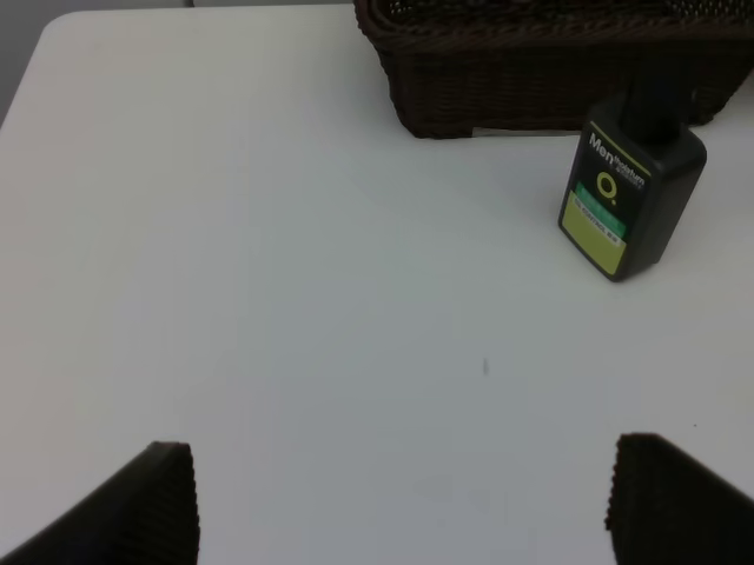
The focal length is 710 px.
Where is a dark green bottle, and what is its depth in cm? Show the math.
Pixel: (640, 161)
Endpoints: (578, 148), (688, 198)
Size in pixels = sqrt((688 - 578)**2 + (198 - 148)**2) = 121 px
True size ~ 6.4 cm
Depth = focal length * true size / size in pixels = 710 * 6.4 / 121 = 37.6 cm
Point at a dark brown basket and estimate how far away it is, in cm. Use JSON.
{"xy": [467, 64], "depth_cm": 45.8}
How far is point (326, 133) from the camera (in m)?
0.53
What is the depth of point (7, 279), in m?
0.44
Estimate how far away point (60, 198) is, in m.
0.48
